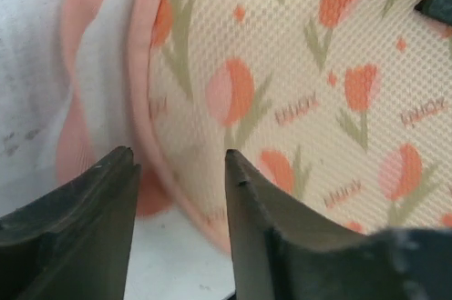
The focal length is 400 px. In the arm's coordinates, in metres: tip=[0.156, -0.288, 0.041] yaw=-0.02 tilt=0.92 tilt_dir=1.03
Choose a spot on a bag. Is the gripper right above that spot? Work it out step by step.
Bag: pixel (292, 65)
Where the gripper would land: (152, 146)
Offset right in the image: about 0.057 m
Offset up in the image: about 0.034 m
Image right, in the arm's axes = (cos(yaw), sin(yaw)) = (cos(-0.02), sin(-0.02)) = (1.000, -0.020)
Image up, in the arm's axes = (-sin(yaw), cos(yaw)) = (0.020, 1.000)
Move = offset right * image right + offset up * image up = 0.057 * (1.000, -0.020) + 0.034 * (0.020, 1.000) = (0.058, 0.033) m
New position = tip + move = (0.156, -0.288) + (0.058, 0.033) = (0.214, -0.255) m
Distance to move = sqrt(0.058^2 + 0.033^2) = 0.067 m
Lined up (within 0.02 m)? 0.067 >= 0.02, so no
